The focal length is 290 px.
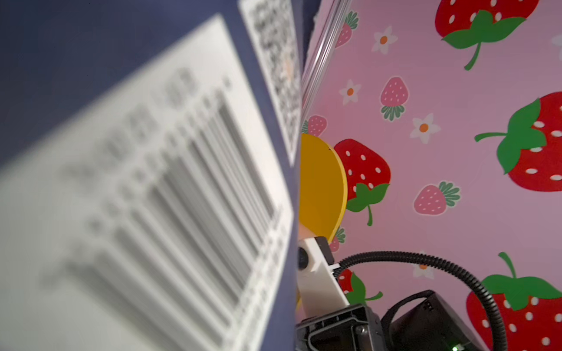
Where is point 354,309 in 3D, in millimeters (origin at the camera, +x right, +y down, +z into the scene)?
(59, 103, 234)

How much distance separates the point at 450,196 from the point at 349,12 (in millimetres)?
519

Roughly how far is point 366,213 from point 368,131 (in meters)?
0.201

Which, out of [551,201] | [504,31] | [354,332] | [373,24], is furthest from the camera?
[373,24]

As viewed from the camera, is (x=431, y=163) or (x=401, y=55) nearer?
(x=431, y=163)

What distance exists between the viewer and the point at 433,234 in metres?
0.691

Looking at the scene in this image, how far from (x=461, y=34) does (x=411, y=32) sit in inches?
4.12

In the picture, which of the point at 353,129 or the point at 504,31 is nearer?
the point at 504,31

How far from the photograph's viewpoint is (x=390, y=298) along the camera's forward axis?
2.428 feet

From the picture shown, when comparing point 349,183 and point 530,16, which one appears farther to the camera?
point 349,183

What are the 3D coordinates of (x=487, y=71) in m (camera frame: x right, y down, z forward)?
(0.419, -0.195, 0.646)

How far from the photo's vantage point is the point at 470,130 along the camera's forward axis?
2.157 ft

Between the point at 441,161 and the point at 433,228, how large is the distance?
0.144 metres

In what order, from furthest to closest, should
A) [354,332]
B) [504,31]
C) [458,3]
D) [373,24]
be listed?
[373,24] → [458,3] → [504,31] → [354,332]

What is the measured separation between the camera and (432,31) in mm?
710

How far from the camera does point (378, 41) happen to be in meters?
0.782

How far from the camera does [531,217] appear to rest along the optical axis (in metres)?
0.595

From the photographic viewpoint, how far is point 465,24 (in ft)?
2.210

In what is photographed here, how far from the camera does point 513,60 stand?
62.2cm

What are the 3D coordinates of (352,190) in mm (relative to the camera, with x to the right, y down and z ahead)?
(191, 42, 812)

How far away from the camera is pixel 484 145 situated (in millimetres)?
642

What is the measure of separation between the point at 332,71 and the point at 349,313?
736 mm

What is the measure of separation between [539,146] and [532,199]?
0.095 meters
